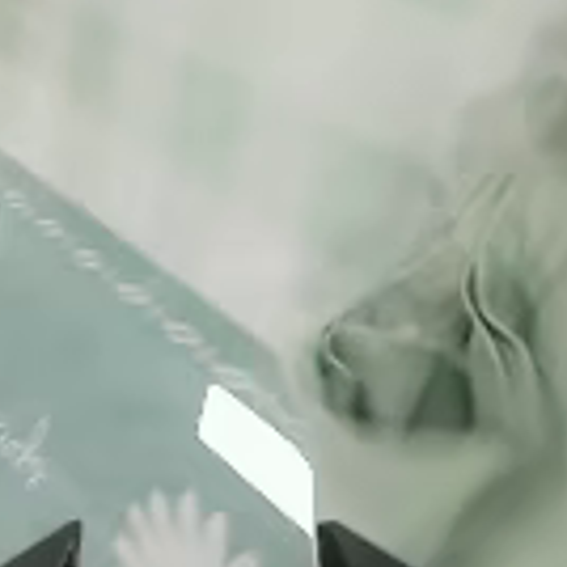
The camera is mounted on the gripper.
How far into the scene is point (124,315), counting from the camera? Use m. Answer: 0.415 m
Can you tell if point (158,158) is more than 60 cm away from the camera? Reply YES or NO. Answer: NO
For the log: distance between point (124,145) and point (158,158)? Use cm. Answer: 2.5 cm
